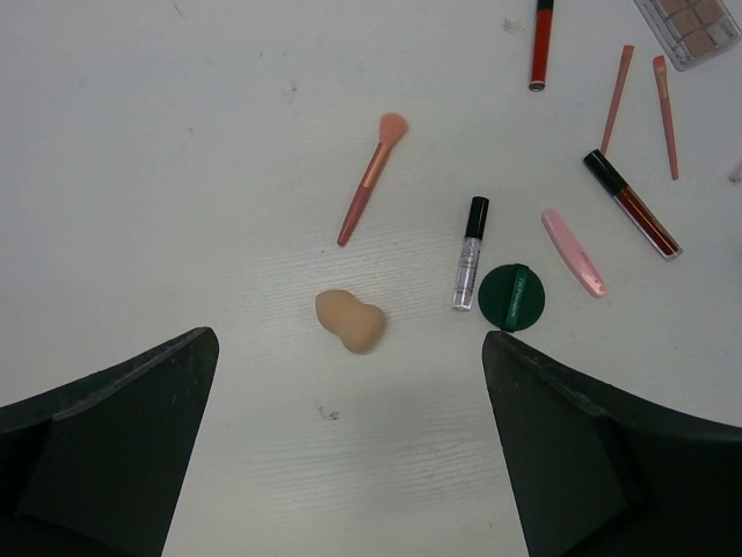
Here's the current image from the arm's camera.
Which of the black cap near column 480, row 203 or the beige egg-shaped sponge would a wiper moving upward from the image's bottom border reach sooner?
the beige egg-shaped sponge
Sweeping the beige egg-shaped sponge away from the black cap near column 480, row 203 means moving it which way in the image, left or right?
left
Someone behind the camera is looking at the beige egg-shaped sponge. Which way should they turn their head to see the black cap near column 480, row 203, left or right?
right
